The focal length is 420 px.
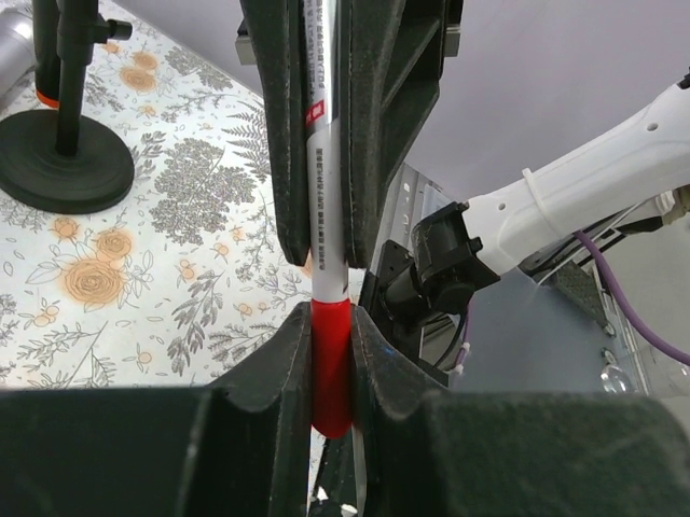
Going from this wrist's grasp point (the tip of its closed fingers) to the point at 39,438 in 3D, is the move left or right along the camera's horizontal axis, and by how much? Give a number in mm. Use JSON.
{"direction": "left", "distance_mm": 21}

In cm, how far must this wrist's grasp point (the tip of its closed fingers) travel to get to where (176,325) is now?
25.2

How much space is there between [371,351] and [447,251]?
12.25 inches

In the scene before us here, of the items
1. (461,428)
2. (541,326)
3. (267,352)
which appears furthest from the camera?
(541,326)

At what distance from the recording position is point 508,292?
0.659 m

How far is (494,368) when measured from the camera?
1.784 ft

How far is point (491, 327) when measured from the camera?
0.587 metres

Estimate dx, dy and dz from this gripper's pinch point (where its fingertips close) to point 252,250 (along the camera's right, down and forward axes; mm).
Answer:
(-87, -31, 296)

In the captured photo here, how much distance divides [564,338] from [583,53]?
415 millimetres

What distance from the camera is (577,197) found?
0.335 meters

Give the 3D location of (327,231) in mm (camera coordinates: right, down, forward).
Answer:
(-2, -8, 106)

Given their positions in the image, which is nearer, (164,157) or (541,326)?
(164,157)

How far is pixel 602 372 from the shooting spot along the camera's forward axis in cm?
67.7

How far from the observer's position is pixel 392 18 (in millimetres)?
94

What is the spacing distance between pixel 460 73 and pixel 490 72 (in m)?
0.038

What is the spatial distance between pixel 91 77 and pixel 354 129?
48.7 cm

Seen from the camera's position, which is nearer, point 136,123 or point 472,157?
point 136,123

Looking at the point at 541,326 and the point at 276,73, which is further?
the point at 541,326

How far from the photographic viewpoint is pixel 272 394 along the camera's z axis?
72 millimetres

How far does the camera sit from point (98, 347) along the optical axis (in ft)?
1.045

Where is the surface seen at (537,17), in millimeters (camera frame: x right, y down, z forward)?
(246, -299, 511)

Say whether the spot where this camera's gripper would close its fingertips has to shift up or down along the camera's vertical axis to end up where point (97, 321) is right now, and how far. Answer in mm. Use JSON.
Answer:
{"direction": "down", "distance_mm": 28}

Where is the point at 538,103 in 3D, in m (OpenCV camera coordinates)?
(0.284, -0.223, 0.589)

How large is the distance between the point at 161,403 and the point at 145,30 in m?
0.653

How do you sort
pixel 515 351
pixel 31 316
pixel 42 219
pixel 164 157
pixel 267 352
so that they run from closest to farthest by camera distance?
1. pixel 267 352
2. pixel 31 316
3. pixel 42 219
4. pixel 164 157
5. pixel 515 351

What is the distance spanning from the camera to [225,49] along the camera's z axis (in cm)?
60.2

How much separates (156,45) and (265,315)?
1.304 feet
